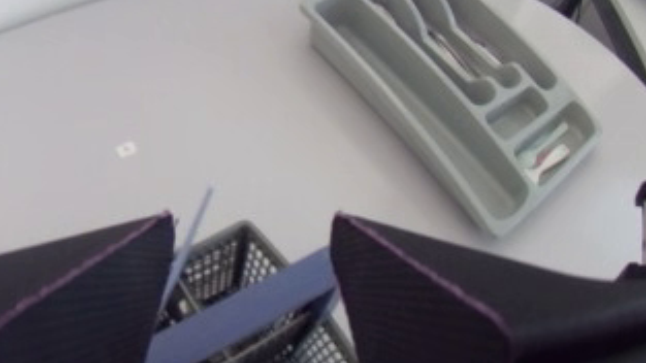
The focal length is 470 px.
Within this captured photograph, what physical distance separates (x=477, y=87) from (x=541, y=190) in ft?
0.51

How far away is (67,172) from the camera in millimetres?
413

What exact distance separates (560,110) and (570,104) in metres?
0.04

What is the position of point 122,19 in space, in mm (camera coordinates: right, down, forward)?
(-260, -210, 546)

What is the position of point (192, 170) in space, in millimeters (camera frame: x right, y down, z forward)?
(-127, -10, 448)

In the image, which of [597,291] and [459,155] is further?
[459,155]

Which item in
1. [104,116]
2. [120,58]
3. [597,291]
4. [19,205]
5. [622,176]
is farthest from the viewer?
[622,176]

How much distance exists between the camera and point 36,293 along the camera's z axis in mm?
49

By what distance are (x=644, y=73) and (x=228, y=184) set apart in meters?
0.92

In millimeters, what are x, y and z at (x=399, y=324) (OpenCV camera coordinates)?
(13, 24, 76)

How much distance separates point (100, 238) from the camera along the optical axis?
0.246ft

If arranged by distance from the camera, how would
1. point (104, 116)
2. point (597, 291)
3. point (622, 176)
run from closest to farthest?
point (597, 291) < point (104, 116) < point (622, 176)

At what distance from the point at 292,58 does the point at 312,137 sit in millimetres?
122

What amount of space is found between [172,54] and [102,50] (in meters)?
0.09

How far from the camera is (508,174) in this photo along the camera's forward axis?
495mm

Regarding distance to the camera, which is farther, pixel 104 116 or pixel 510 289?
pixel 104 116

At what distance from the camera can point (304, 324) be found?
28.5cm

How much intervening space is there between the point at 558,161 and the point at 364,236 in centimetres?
54.5

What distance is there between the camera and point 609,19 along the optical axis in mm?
992

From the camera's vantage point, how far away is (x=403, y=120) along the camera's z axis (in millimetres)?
480

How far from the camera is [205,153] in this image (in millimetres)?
461

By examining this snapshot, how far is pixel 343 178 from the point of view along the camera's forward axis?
1.577ft

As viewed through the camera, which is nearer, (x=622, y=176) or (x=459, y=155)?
(x=459, y=155)
